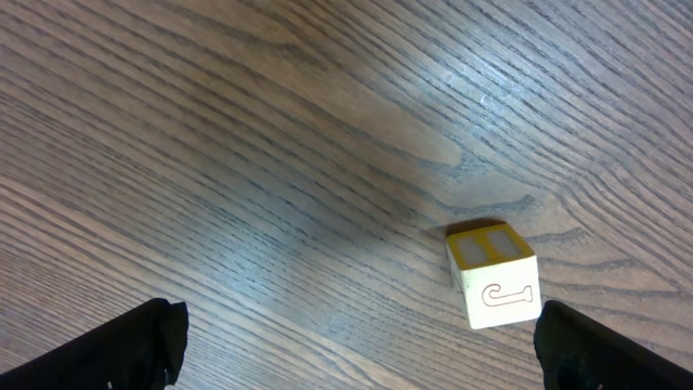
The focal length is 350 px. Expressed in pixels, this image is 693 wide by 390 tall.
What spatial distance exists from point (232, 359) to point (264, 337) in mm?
26

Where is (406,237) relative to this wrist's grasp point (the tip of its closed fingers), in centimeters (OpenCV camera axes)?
(2.9, -1.4, 7.3)

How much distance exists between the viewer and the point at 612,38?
13.4cm

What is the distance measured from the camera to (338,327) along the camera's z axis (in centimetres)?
18.9

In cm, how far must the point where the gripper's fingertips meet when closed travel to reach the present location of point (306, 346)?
11.4

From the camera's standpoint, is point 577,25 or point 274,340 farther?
point 274,340

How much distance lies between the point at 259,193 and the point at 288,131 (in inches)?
1.29

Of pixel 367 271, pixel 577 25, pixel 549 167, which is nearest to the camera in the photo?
pixel 577 25

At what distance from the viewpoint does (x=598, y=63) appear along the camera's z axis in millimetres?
137

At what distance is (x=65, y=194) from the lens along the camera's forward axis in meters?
0.168

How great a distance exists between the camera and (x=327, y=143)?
0.505 feet

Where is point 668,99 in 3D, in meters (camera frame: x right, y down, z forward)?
(0.130, -0.039, 0.141)

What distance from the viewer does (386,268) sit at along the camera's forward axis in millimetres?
175

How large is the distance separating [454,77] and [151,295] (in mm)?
185

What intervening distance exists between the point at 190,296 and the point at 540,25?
20.5 cm

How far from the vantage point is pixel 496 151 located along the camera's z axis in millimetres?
152

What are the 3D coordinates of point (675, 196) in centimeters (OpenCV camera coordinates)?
(14.6, 0.0, 15.5)

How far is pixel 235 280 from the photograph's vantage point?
0.595ft

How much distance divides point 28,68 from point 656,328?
32.2cm

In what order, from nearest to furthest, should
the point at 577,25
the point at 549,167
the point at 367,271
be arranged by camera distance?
1. the point at 577,25
2. the point at 549,167
3. the point at 367,271

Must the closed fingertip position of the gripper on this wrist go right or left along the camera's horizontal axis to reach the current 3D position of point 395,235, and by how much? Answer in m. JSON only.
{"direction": "right", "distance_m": 0.024}

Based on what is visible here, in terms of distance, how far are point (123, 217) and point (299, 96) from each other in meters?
0.106

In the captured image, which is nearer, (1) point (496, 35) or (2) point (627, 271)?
(1) point (496, 35)

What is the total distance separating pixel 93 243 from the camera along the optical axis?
17.7 cm

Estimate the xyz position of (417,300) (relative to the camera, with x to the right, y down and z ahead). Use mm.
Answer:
(36, 54, 181)

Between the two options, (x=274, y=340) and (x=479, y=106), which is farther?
(x=274, y=340)

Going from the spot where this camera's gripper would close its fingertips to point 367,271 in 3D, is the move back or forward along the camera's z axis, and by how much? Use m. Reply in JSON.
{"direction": "forward", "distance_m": 0.081}
